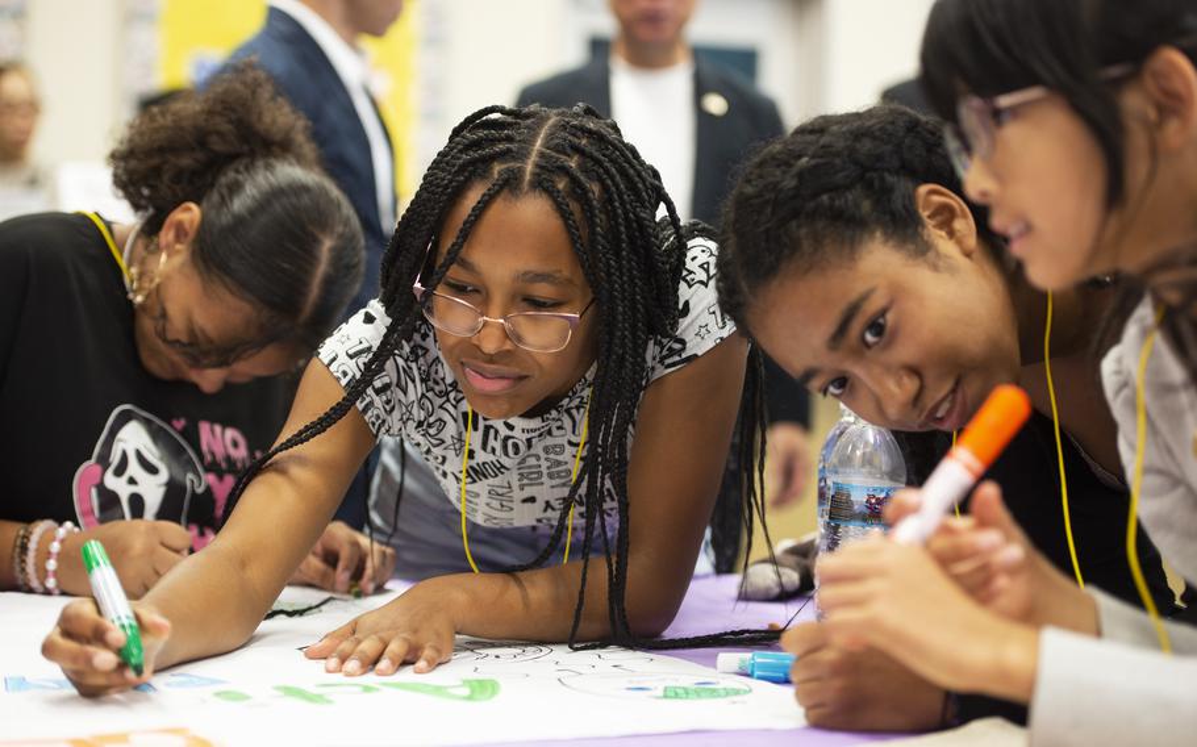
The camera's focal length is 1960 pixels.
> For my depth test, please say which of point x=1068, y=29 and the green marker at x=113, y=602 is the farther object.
green marker at x=113, y=602
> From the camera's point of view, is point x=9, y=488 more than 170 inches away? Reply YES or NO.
NO
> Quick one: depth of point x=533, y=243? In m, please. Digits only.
1.866
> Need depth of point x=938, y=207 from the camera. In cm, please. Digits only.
173.8
